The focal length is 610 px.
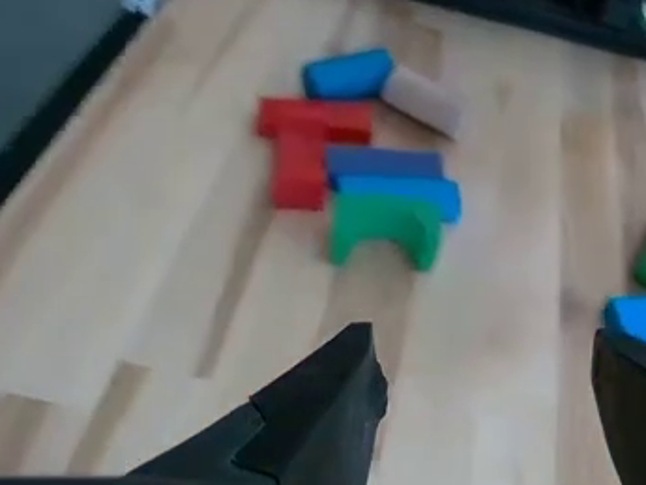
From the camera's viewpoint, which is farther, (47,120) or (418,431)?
(47,120)

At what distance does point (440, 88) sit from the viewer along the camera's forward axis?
424mm

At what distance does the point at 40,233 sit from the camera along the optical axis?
14.27 inches

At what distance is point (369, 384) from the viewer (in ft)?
0.302

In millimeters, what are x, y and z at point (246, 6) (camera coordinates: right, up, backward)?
(-59, 190, -506)

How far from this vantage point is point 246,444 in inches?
2.60

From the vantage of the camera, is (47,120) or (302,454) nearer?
(302,454)

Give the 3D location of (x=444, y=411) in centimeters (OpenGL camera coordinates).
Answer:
(6.3, -8.6, -30.4)

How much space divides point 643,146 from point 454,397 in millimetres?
270

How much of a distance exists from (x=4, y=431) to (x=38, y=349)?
4.0 cm

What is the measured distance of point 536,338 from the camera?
1.086ft

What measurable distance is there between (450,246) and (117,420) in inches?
7.94

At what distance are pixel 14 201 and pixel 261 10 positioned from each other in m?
0.243

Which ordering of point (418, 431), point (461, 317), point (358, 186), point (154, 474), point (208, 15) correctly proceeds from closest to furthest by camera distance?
point (154, 474)
point (418, 431)
point (461, 317)
point (358, 186)
point (208, 15)

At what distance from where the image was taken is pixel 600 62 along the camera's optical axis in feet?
1.635

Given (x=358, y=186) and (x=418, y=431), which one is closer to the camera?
(x=418, y=431)

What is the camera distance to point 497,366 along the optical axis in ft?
1.049

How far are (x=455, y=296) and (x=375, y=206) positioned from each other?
70 millimetres

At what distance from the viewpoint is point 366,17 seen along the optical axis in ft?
1.677

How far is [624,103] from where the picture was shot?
466 millimetres

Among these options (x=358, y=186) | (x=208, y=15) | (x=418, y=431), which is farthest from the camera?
(x=208, y=15)

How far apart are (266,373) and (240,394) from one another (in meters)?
0.016

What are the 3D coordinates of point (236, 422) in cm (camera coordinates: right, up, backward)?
(-0.9, -2.1, -7.2)
